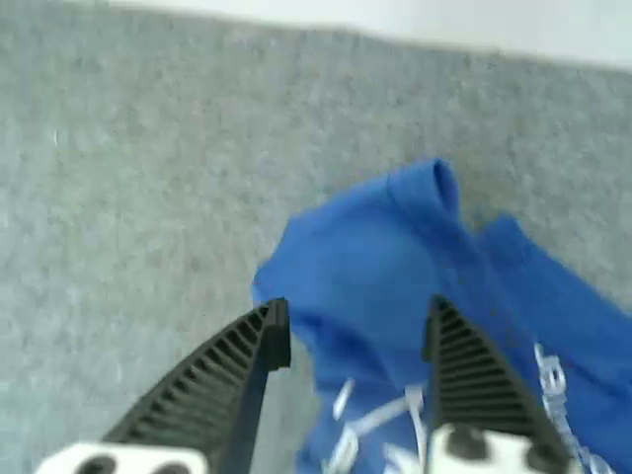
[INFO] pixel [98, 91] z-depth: 12.6 in
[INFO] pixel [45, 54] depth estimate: 13.0 in
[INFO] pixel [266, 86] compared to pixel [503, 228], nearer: Pixel [503, 228]
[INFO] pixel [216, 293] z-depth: 10.9 in
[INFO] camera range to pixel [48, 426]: 10.2 in
